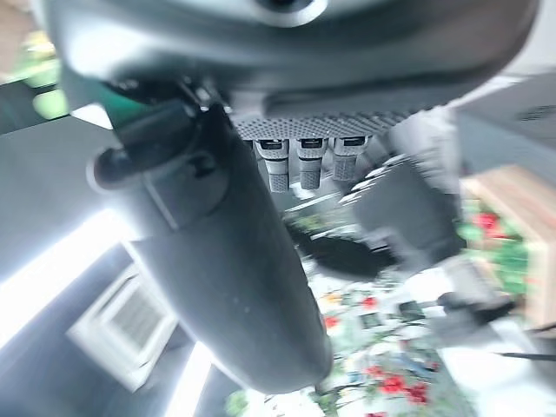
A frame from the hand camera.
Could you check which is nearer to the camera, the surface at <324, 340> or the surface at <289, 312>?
The closer one is the surface at <289, 312>.
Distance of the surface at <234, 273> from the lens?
0.068 metres, roughly.
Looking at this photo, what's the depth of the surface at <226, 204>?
Looks like 0.065 metres.
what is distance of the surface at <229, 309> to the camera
Approximately 0.071 metres.
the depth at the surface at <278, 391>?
About 0.094 metres.
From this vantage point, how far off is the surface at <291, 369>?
0.087 metres or so.
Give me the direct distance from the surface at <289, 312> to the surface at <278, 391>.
approx 0.035 metres
